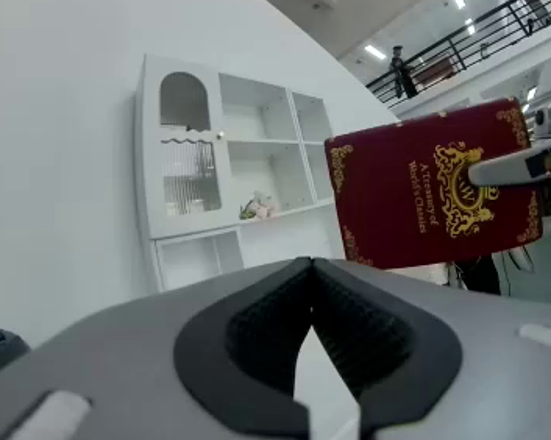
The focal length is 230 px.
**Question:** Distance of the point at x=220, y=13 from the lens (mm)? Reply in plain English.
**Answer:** The point at x=220, y=13 is at a depth of 1184 millimeters.

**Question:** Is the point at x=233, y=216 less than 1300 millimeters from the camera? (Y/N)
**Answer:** Y

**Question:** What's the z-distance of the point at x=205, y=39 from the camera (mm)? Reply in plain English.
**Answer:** Relative to the camera, the point at x=205, y=39 sits at a depth of 1110 millimeters.

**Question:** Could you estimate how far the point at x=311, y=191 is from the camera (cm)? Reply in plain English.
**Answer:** From where the picture was taken, the point at x=311, y=191 is about 108.2 centimeters away.

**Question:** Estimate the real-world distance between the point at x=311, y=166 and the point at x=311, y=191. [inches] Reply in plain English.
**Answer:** The point at x=311, y=166 and the point at x=311, y=191 sit about 12.2 inches from each other.

